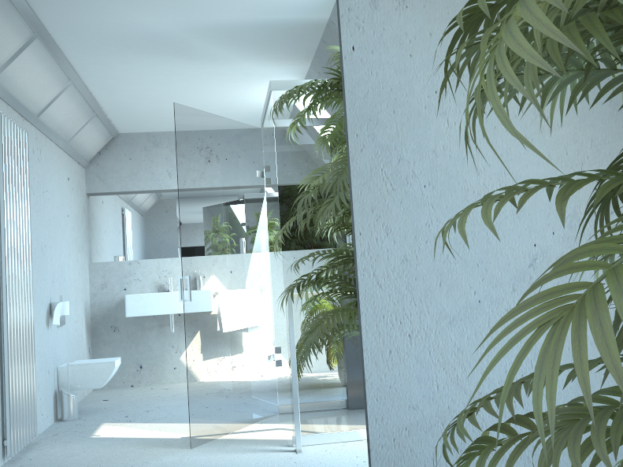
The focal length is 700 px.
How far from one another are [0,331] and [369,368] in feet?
2.98

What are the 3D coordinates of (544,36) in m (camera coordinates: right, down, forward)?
(0.27, -0.22, 0.79)

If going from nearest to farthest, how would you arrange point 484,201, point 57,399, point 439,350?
point 484,201, point 57,399, point 439,350

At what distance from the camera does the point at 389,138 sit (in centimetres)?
183

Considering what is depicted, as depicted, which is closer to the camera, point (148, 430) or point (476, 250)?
point (148, 430)

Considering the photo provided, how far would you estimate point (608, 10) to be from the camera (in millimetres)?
736

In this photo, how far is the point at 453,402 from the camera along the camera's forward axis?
1.80 m

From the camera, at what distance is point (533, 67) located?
714 millimetres

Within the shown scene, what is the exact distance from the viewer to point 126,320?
173 cm

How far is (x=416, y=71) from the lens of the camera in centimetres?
185

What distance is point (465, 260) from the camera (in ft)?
6.01

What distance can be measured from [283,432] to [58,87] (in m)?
1.03

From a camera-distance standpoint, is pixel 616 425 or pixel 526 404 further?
pixel 526 404

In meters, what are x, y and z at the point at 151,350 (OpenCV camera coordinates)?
(-0.40, 0.29, 1.73)

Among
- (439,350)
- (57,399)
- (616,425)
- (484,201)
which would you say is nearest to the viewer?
(616,425)

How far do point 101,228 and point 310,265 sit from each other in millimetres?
533

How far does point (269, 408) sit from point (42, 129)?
90cm

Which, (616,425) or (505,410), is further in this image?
(505,410)

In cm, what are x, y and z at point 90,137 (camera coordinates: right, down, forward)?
(-56, -24, 175)

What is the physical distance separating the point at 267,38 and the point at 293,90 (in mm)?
155

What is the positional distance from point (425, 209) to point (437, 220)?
0.14ft

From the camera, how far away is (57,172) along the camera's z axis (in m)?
1.74

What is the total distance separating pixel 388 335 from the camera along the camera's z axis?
1794 millimetres
